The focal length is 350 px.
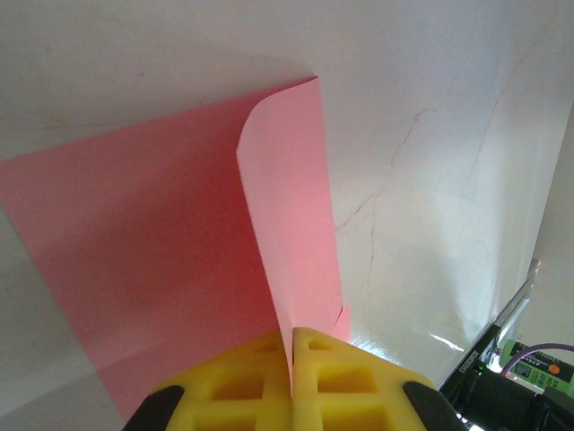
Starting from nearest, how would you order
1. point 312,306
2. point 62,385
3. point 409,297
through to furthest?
point 62,385, point 312,306, point 409,297

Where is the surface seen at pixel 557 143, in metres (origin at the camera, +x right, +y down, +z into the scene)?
(0.349, -0.093, 0.450)

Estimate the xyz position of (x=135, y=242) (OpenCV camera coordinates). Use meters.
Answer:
(-0.040, 0.007, 0.094)

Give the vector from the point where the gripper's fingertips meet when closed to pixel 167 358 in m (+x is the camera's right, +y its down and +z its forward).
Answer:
(-0.039, 0.010, 0.017)

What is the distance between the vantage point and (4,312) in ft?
0.253

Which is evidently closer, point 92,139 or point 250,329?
point 92,139

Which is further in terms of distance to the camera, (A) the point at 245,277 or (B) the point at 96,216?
(A) the point at 245,277

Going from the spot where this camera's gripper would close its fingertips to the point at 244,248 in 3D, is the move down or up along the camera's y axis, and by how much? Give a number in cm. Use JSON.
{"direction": "up", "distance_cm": 2.4}

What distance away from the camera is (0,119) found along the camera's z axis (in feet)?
0.225

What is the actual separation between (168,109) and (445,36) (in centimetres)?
15.8

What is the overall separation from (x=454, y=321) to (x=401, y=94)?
0.247m

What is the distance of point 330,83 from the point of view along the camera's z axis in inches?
5.14

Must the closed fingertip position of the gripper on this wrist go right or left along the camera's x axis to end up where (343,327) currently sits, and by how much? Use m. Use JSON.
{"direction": "right", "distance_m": 0.027}

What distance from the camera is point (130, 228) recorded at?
0.092 metres

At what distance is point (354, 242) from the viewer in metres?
0.170

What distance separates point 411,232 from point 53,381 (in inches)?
7.26

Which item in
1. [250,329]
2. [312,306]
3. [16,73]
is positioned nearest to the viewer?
[16,73]

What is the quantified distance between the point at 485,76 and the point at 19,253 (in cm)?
26.5

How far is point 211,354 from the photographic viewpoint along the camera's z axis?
0.122 meters

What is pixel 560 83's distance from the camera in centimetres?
37.8

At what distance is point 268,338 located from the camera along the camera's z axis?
84mm

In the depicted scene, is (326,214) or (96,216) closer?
(96,216)

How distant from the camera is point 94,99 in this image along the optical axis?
79 millimetres

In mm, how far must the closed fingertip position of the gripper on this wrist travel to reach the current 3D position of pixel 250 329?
43

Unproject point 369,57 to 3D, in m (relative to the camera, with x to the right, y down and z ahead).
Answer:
(0.033, -0.064, 0.142)

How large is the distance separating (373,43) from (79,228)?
0.126 metres

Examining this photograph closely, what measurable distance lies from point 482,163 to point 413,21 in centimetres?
15.6
